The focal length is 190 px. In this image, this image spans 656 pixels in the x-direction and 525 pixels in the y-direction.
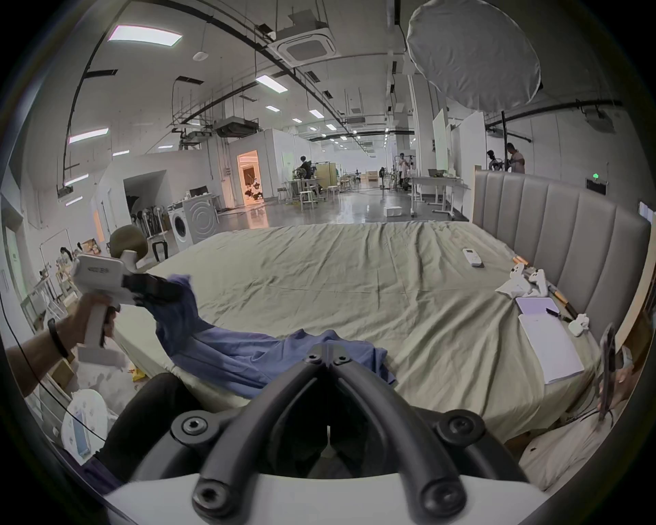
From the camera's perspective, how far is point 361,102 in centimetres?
622.6

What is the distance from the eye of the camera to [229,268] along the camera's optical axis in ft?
2.508

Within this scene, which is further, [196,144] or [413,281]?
[196,144]

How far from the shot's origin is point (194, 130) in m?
5.242

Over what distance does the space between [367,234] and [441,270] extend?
1.523 ft

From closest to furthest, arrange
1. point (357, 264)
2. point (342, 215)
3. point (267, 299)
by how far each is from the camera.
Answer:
1. point (267, 299)
2. point (357, 264)
3. point (342, 215)

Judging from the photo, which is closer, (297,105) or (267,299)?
(267,299)

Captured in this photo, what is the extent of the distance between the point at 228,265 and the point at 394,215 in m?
3.133

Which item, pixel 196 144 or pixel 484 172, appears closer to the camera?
pixel 484 172

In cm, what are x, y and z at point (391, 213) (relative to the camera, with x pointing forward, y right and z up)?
(330.6, 113.8, 88.4)

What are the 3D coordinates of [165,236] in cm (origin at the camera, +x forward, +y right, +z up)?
(489.6, -537.7, 85.4)

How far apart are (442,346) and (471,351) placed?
0.065 metres

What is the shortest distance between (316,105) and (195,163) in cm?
542.6

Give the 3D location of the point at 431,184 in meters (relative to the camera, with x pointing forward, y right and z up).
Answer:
(2.961, 1.827, 1.382)

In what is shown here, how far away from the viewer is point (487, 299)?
404 millimetres

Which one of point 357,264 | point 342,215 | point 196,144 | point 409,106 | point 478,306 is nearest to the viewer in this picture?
point 478,306

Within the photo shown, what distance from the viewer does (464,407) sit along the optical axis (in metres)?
0.195

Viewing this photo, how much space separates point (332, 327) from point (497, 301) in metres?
0.454

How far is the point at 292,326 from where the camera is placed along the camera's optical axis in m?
0.429

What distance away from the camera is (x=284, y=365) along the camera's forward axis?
317mm

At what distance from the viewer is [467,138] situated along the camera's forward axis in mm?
2217

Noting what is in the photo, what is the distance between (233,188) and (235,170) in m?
0.768

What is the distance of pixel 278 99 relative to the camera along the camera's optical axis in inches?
226.01
